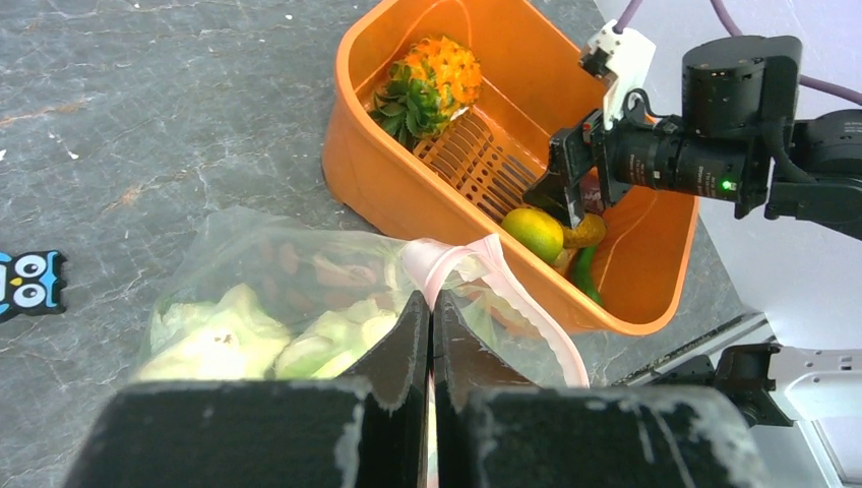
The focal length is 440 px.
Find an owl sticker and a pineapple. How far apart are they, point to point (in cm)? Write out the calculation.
Owl sticker: pixel (31, 277), depth ≈ 32.7 cm
Pineapple: pixel (429, 94), depth ≈ 45.2 cm
Gap across the image ≈ 34.7 cm
Depth gap = 45.2 − 32.7 = 12.5 cm
Straight-line distance = √(gap across the image² + depth gap²) = √(34.7² + 12.5²) = 36.9 cm
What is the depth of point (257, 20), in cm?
51.0
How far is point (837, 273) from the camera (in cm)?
66.3
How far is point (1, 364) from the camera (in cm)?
31.7
